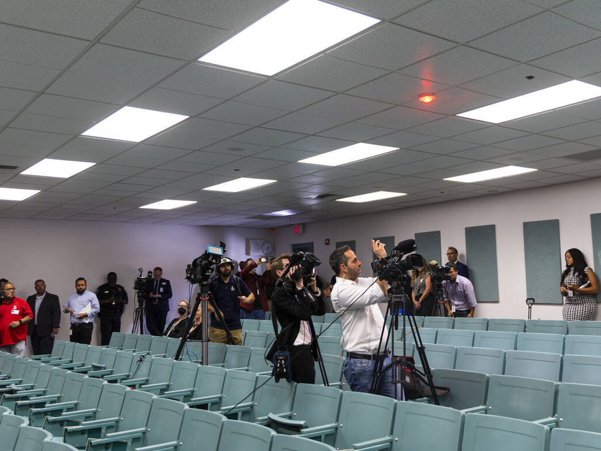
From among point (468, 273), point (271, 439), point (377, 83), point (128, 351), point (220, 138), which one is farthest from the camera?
point (468, 273)

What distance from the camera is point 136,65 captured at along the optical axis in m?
3.92

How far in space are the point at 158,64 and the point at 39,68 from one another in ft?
2.82

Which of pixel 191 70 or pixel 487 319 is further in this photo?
pixel 487 319

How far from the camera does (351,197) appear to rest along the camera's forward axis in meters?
10.0

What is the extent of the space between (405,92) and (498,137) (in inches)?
79.7

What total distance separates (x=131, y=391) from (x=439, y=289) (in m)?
4.38

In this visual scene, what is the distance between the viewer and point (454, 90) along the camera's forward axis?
4.58 metres

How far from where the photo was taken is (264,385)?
4050mm

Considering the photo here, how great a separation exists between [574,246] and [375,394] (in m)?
6.78

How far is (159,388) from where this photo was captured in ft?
16.3

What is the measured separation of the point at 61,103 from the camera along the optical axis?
4679mm

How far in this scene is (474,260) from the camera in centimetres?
1024

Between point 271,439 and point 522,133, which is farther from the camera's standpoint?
point 522,133

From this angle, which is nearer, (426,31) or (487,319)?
(426,31)

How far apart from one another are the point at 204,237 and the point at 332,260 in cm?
1046

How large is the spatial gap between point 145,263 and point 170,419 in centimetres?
1024

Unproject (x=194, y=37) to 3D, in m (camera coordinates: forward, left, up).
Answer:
(3.49, 0.68, 1.21)

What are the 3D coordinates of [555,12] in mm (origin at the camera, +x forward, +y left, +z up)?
(3228, -1543, 1288)

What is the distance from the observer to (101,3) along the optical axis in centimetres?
305

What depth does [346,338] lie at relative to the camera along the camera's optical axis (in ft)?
12.6

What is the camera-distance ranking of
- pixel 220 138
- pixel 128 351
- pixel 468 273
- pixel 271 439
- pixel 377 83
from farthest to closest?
pixel 468 273 > pixel 128 351 > pixel 220 138 > pixel 377 83 > pixel 271 439

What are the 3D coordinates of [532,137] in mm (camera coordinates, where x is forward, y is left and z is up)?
(6099, -2647, 1007)
